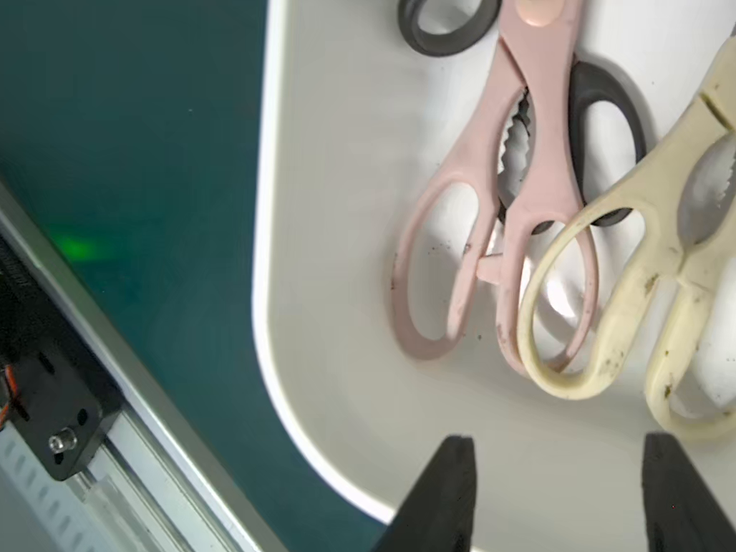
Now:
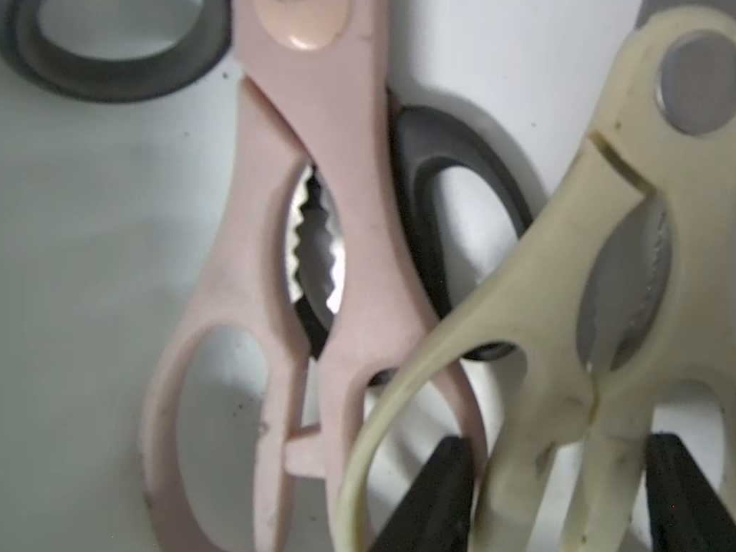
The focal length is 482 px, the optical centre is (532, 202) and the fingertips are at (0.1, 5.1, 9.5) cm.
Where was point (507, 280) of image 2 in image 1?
[642, 169]
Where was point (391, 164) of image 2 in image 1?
[568, 94]
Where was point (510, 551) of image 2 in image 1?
[622, 342]
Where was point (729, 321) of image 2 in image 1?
out of view
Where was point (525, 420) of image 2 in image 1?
[641, 257]
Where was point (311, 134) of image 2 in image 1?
[529, 73]
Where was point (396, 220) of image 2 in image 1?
[566, 128]
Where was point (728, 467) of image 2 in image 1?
out of view
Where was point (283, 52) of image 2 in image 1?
[524, 26]
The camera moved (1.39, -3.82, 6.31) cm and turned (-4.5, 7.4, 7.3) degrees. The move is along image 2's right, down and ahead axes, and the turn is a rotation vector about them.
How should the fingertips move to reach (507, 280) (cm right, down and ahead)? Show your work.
In image 1: (642, 169)
Lens distortion: small
With the camera's turn undone = (642, 169) rotated by (4.5, -7.4, -7.3) degrees = (572, 122)
Shift in y = 122 − 280 = -158 px
Pixels from centre = 122 − 202 = -80 px
Depth = (focal length × move down − pixels from centre × move ahead) / shift = (482 × (-3.82) − (-80) × 6.31) / (-158) = (-1841.24 − (-504.8)) / (-158) = -1336.44 / (-158) = 8.5 cm
Right of the camera = (x − centre x) × depth / focal length = (507 − 532) × 8.5 / 482 = -0.4 cm
Down from the camera = (y − centre y) × depth / focal length = (280 − 202) × 8.5 / 482 = 1.4 cm
Offset = (right, down, depth) − fingertips = (-0.4, 1.4, 8.5) − (0.1, 5.1, 9.5) = (-0.5, -3.7, -1.0) cm
Would closing now pinch that exact spot? no
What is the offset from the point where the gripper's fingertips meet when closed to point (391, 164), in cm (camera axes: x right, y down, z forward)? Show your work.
In image 1: (568, 94)
Lens distortion: small, but non-square pixels can throw off triangulation
Depth by eye ≈ 9.2 cm
Right of the camera = (x − centre x) × depth / focal length = (391 − 532) × 9.2 / 482 = -2.7 cm
Down from the camera = (y − centre y) × depth / focal length = (164 − 202) × 9.2 / 482 = -0.7 cm
Offset = (right, down, depth) − fingertips = (-2.7, -0.7, 9.2) − (0.1, 5.1, 9.5) = (-2.8, -5.8, -0.3) cm
Would closing now pinch that exact spot? no
